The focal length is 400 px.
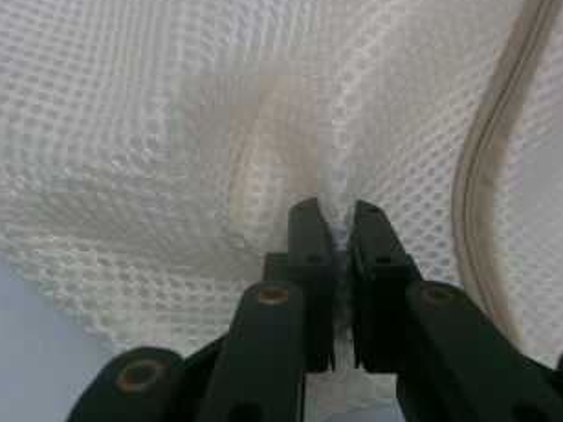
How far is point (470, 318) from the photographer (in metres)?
0.064

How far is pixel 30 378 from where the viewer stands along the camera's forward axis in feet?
0.425

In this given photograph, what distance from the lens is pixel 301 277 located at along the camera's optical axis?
80 mm

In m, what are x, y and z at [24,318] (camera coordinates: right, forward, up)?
(-0.083, 0.132, -0.035)

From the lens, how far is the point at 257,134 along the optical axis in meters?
0.137

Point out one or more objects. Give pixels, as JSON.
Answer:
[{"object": "mesh", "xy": [136, 125]}]

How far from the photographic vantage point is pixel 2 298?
0.438 ft

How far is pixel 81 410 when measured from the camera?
5.1 centimetres

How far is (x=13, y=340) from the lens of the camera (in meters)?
0.132

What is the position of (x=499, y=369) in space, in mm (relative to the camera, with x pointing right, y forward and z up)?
(30, 53, -22)

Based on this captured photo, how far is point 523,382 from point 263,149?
0.333 ft

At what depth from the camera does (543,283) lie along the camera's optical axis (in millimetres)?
159
